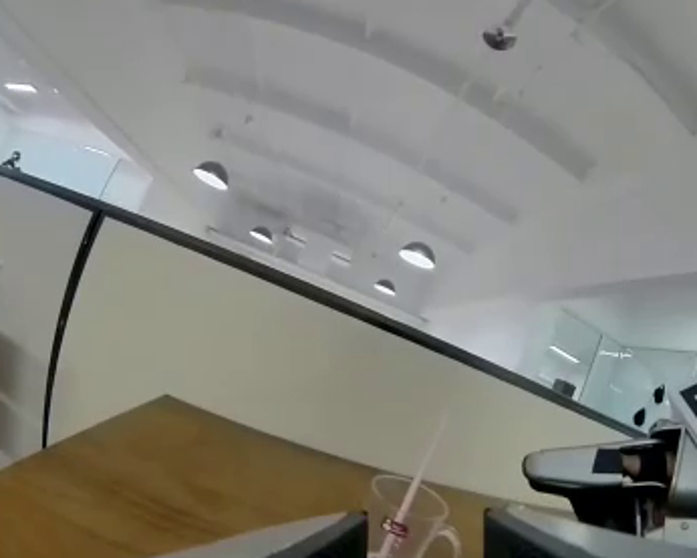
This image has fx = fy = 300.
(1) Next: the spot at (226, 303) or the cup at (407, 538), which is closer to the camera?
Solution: The cup at (407, 538).
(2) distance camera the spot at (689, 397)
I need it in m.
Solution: ~0.108 meters.
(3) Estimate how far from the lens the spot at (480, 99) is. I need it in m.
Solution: ~2.928 meters.
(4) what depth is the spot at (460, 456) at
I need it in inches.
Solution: ~20.7 inches.
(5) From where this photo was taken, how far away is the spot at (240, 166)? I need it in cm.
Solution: ~545.8 centimeters.
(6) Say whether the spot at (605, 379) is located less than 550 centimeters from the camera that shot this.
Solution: Yes.
